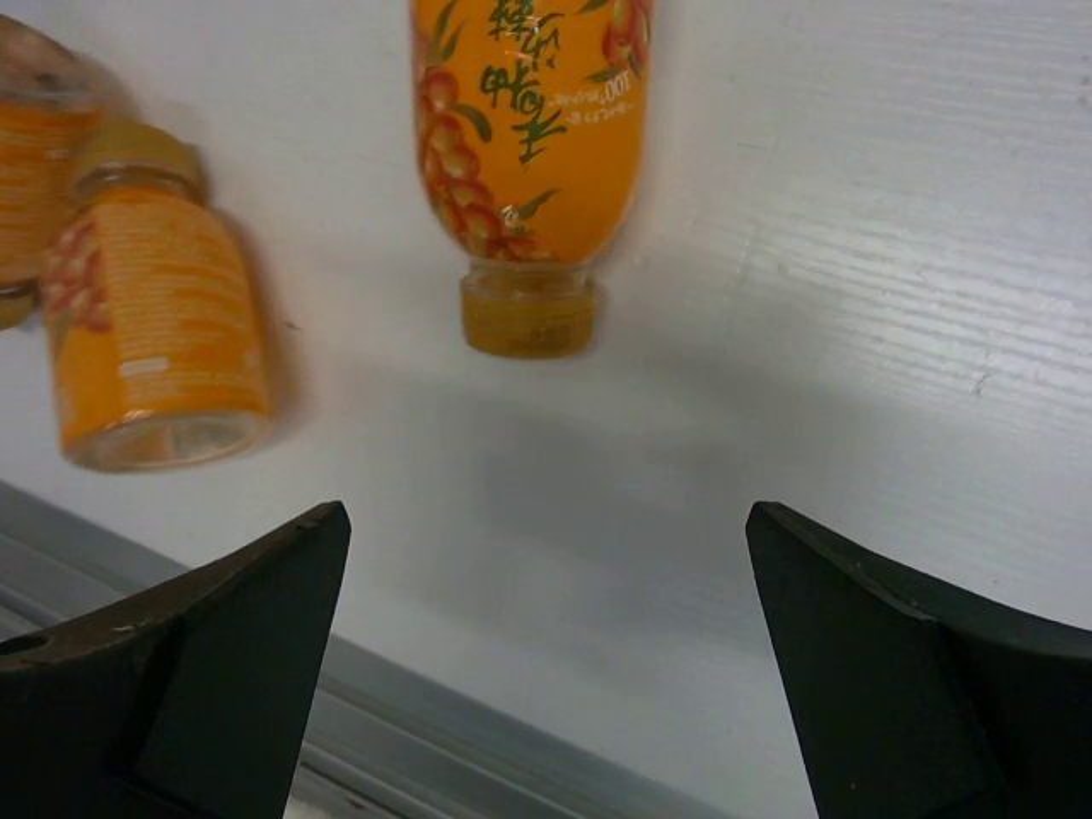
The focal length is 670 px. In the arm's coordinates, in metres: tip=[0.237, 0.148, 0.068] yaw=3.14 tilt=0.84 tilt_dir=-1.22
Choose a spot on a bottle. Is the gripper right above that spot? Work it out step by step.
Bottle: pixel (533, 86)
Going straight down, the gripper lands at: (632, 469)
Offset right in the picture ≈ -0.008 m
Offset up in the picture ≈ 0.102 m
Picture right, in the arm's axes = (cos(yaw), sin(yaw)) = (cos(3.14), sin(3.14)) = (-1.000, 0.002)
Picture up, in the arm's axes = (-sin(yaw), cos(yaw)) = (-0.002, -1.000)
Move = offset right × picture right + offset up × picture up = -0.008 × (-1.000, 0.002) + 0.102 × (-0.002, -1.000) = (0.008, -0.102) m
Goal = tip + move = (0.237, 0.148) + (0.008, -0.102) = (0.245, 0.046) m
Length of the move = √(0.008² + (-0.102)²) = 0.102 m
Lined up (within 0.02 m)? 0.102 ≥ 0.02, so no
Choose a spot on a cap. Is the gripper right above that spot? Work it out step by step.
Cap: pixel (123, 144)
Going straight down, the gripper lands at: (632, 469)
Offset right in the picture ≈ -0.170 m
Offset up in the picture ≈ 0.114 m
Picture right, in the arm's axes = (cos(yaw), sin(yaw)) = (cos(3.14), sin(3.14)) = (-1.000, 0.002)
Picture up, in the arm's axes = (-sin(yaw), cos(yaw)) = (-0.002, -1.000)
Move = offset right × picture right + offset up × picture up = -0.170 × (-1.000, 0.002) + 0.114 × (-0.002, -1.000) = (0.170, -0.114) m
Goal = tip + move = (0.237, 0.148) + (0.170, -0.114) = (0.407, 0.034) m
Length of the move = √(0.170² + (-0.114)²) = 0.205 m
Lined up (within 0.02 m)? 0.205 ≥ 0.02, so no
